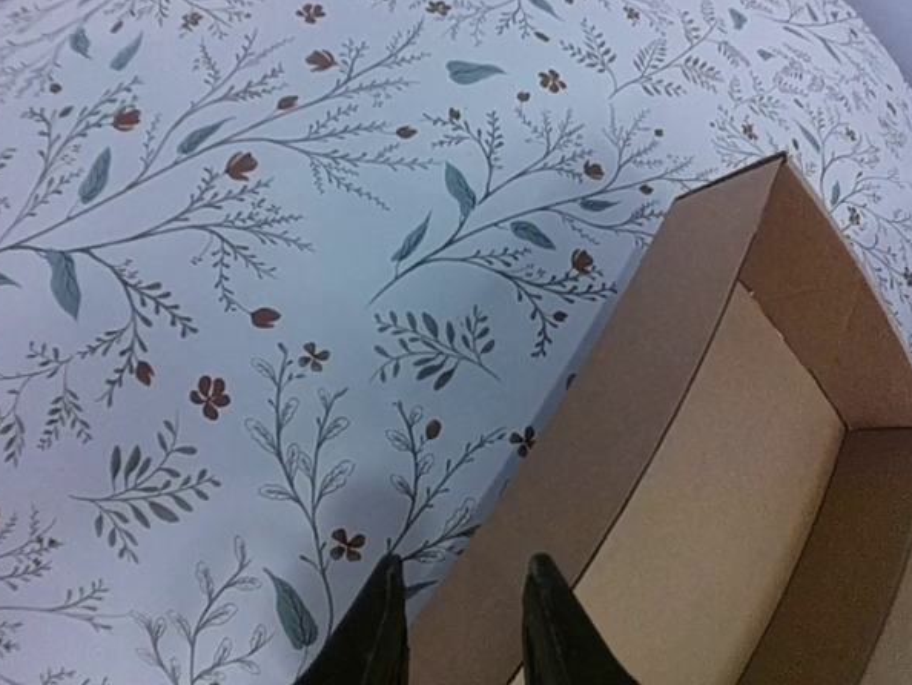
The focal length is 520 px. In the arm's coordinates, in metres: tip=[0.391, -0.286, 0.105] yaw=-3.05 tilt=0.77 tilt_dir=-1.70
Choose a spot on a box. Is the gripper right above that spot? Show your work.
Box: pixel (723, 481)
Going straight down, the gripper lands at: (408, 524)
Offset right in the picture ≈ 0.131 m
Offset up in the picture ≈ 0.013 m
Picture right, in the arm's axes = (cos(yaw), sin(yaw)) = (cos(-3.05), sin(-3.05)) = (-0.996, -0.091)
Picture up, in the arm's axes = (-sin(yaw), cos(yaw)) = (0.091, -0.996)
Move = offset right * picture right + offset up * picture up = 0.131 * (-0.996, -0.091) + 0.013 * (0.091, -0.996) = (-0.129, -0.025) m
Goal = tip + move = (0.391, -0.286) + (-0.129, -0.025) = (0.262, -0.311) m
Length of the move = sqrt((-0.129)^2 + (-0.025)^2) = 0.131 m
Lined up (within 0.02 m)? 0.131 >= 0.02, so no
